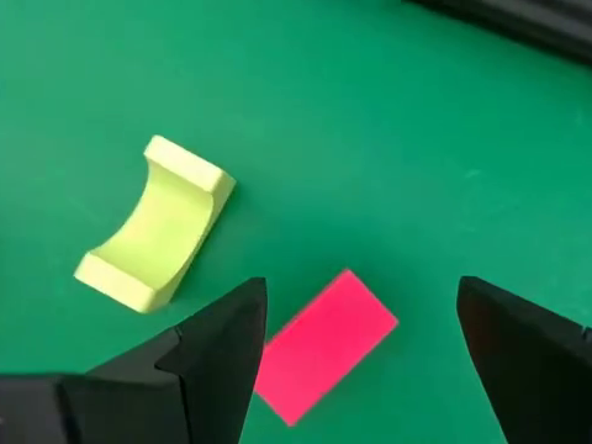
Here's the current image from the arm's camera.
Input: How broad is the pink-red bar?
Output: Around 3.0 cm.
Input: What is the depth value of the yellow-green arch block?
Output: Around 15.7 cm.
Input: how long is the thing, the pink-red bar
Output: Around 5.7 cm.
